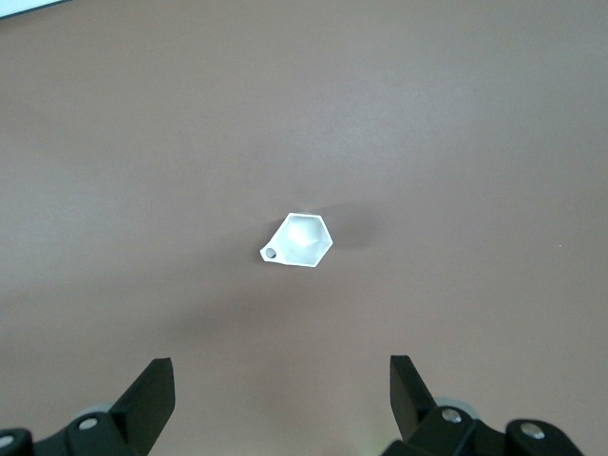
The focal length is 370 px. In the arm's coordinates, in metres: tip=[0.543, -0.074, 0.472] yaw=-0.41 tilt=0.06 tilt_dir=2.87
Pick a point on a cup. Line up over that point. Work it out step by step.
Cup: pixel (302, 241)
Going straight down, the gripper lands at: (312, 231)
Gap right in the image: about -0.017 m
Gap up in the image: about -0.016 m
Image right, in the arm's axes = (cos(yaw), sin(yaw)) = (cos(-0.41), sin(-0.41)) = (0.917, -0.399)
Image up, in the arm's axes = (-sin(yaw), cos(yaw)) = (0.399, 0.917)
Move = gap right * image right + gap up * image up = -0.017 * (0.917, -0.399) + (-0.016) * (0.399, 0.917) = (-0.022, -0.008) m
Goal = tip + move = (0.543, -0.074) + (-0.022, -0.008) = (0.521, -0.082) m
Distance to move = sqrt((-0.022)^2 + (-0.008)^2) = 0.023 m
Lined up to begin with (within 0.02 m)? 0.023 >= 0.02, so no
